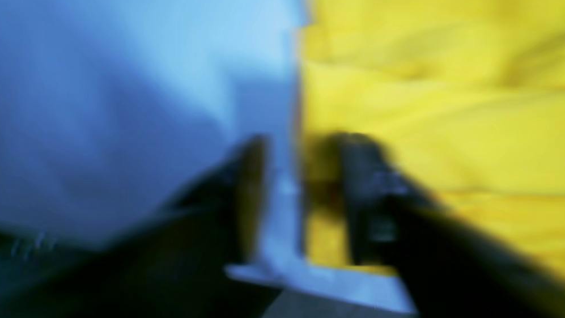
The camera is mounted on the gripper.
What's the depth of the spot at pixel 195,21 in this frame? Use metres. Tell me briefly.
0.210 m from the camera.
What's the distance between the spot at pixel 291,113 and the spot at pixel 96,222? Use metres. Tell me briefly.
Roughly 0.215 m in a straight line.
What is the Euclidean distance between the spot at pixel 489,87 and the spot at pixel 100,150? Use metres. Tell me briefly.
About 0.289 m.
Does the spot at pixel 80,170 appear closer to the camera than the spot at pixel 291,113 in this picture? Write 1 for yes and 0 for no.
0
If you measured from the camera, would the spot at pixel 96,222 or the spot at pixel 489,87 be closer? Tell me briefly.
the spot at pixel 489,87
